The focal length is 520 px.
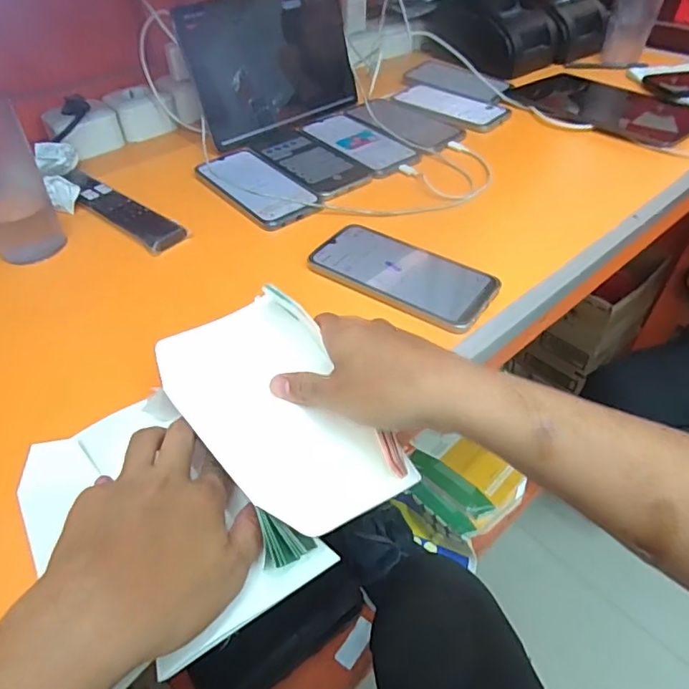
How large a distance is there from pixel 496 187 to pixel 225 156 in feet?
1.121

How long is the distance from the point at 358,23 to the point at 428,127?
35.4 cm

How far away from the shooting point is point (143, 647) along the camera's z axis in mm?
219

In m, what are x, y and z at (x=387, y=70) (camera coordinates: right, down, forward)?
(0.075, -0.474, 0.899)

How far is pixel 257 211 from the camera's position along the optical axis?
22.63 inches

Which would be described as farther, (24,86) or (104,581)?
(24,86)

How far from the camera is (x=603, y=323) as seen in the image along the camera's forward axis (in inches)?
39.95

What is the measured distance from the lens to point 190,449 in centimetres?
31.3

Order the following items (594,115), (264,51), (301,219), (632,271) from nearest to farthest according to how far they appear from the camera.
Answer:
1. (301,219)
2. (264,51)
3. (594,115)
4. (632,271)

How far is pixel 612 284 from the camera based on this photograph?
1.115 metres

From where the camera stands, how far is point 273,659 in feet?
2.554

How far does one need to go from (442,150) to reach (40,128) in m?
0.533

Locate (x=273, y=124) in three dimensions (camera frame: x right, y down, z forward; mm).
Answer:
(-100, -312, 738)

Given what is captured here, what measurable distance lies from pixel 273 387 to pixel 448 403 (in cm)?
13.1

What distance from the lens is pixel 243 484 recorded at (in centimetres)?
29.1

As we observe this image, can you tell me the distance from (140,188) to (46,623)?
1.761 feet

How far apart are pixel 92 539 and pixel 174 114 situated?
2.201 feet

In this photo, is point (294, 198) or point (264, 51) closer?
point (294, 198)

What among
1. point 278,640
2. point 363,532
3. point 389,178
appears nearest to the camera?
point 389,178

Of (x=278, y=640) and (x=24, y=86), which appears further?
(x=278, y=640)

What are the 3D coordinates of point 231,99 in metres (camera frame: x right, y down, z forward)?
(-0.149, -0.324, 0.688)

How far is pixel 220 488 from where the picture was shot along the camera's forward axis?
1.004ft

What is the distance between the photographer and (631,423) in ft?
0.870
